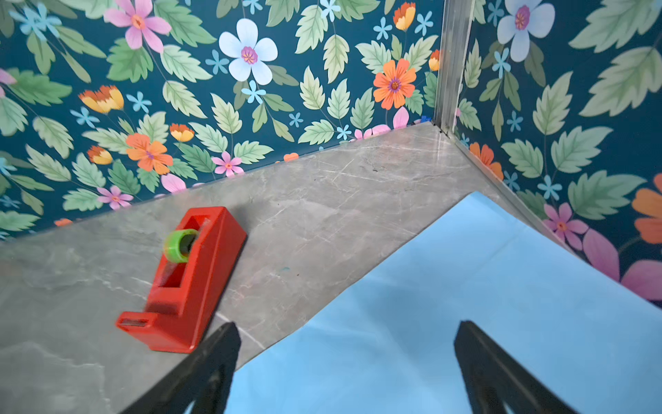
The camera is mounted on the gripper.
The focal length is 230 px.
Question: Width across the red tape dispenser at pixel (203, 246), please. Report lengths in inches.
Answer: 3.1 inches

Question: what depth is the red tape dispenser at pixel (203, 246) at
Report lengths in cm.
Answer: 27.5 centimeters

